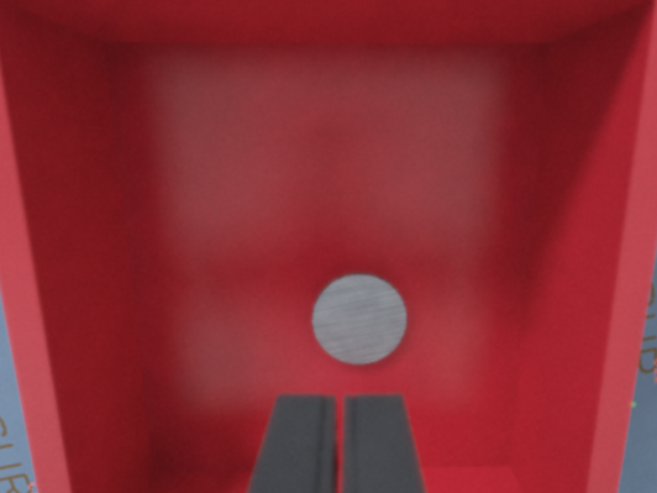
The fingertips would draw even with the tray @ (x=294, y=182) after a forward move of 0.055 m.
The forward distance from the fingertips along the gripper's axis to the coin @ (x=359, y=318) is 0.047 m.
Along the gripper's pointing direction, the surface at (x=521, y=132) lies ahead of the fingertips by 0.060 m.
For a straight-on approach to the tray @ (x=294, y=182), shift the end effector 0.011 m to the left and 0.023 m up.
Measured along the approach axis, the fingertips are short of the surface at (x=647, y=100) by 0.022 m.
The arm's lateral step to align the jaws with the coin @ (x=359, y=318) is 0.003 m to the right.
